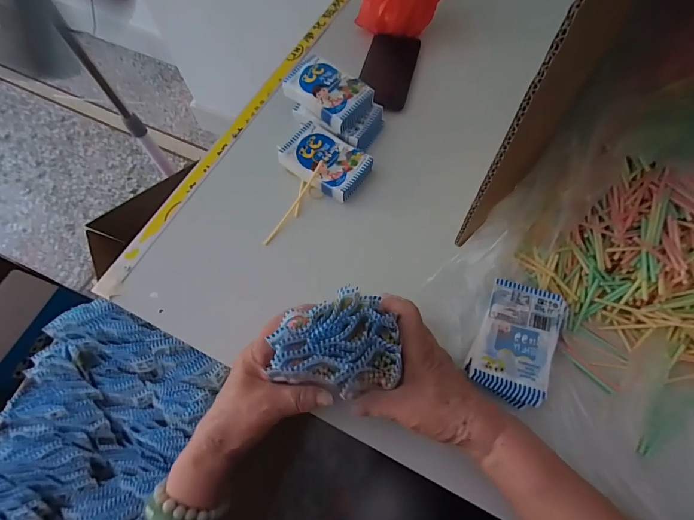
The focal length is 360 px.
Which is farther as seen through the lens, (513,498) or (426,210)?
(426,210)

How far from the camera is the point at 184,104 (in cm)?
146.4

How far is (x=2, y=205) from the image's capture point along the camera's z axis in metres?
1.285

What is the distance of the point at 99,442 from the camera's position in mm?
438

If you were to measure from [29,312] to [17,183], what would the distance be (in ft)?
3.155

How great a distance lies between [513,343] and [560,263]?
11.4 centimetres

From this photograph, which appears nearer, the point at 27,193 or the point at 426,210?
the point at 426,210

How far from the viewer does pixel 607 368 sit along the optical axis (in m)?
0.361

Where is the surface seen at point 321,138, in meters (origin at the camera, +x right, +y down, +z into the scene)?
(-0.033, -0.159, 0.477)

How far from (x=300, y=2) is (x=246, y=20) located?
0.190 m

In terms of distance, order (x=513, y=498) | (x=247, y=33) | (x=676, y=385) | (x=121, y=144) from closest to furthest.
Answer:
1. (x=513, y=498)
2. (x=676, y=385)
3. (x=247, y=33)
4. (x=121, y=144)

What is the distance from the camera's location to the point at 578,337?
0.379 metres

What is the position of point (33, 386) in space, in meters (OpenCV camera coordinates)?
(-0.397, 0.160, 0.460)

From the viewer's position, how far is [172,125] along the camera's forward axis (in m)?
1.414

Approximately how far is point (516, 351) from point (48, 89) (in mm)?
2004

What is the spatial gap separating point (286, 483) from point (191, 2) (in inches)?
54.31

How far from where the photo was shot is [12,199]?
1.299 metres

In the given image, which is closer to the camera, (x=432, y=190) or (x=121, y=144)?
(x=432, y=190)

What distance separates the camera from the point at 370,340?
297 millimetres

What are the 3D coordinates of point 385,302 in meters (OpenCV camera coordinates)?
(0.034, 0.038, 0.325)

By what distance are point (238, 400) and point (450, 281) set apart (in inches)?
9.72

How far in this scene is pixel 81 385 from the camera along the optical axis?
0.460m

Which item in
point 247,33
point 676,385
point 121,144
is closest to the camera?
point 676,385
